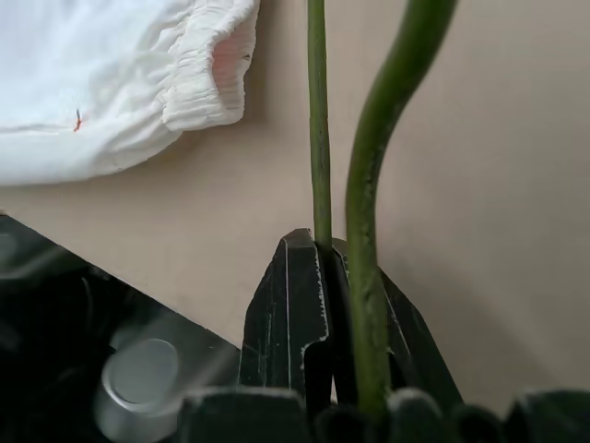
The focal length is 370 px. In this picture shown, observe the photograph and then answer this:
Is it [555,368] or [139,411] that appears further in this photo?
[139,411]

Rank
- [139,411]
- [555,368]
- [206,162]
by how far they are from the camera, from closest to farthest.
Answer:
[555,368] → [206,162] → [139,411]

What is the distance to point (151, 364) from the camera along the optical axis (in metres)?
0.300

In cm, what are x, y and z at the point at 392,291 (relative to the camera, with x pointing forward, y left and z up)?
(6.8, -1.8, -1.3)

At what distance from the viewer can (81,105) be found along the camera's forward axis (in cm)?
15.7

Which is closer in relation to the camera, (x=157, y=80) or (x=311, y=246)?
(x=311, y=246)

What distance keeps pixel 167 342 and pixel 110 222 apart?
0.178 metres

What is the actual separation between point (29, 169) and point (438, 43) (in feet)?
0.547

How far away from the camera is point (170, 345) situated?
306 mm

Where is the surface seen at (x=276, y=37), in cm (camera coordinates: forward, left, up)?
(14.2, 0.7, 7.1)

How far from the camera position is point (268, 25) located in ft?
0.470

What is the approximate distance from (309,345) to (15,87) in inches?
8.41

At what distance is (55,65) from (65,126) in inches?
1.90

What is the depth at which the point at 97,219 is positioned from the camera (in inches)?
6.61

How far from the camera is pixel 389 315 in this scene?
0.212 feet

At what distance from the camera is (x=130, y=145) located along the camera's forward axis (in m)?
0.137

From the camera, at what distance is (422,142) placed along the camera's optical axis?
0.125 m

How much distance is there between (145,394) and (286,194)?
243 mm

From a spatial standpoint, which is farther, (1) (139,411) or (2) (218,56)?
(1) (139,411)

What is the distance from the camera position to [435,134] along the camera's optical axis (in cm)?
12.4

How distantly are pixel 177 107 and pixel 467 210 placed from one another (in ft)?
0.346

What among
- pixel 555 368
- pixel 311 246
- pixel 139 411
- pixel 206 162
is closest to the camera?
pixel 311 246

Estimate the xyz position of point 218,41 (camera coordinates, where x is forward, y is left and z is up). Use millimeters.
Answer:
(129, 27, 64)
